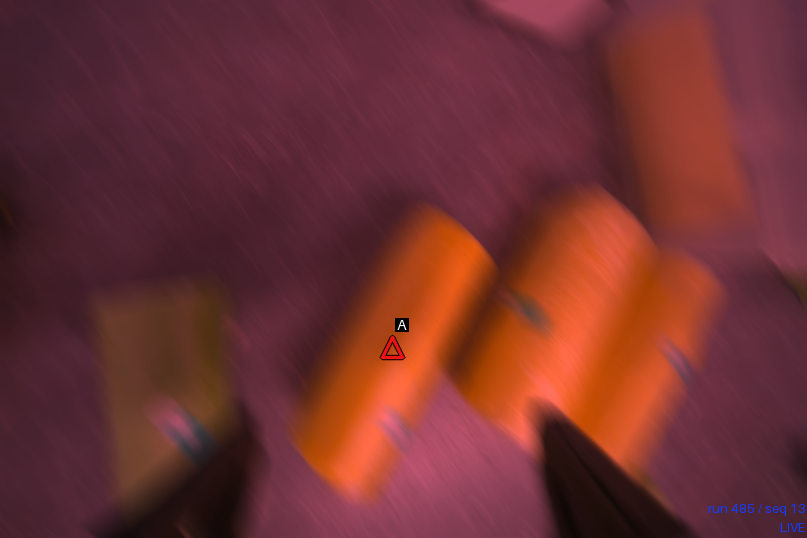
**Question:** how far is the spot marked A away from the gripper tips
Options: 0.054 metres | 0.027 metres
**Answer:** 0.054 metres

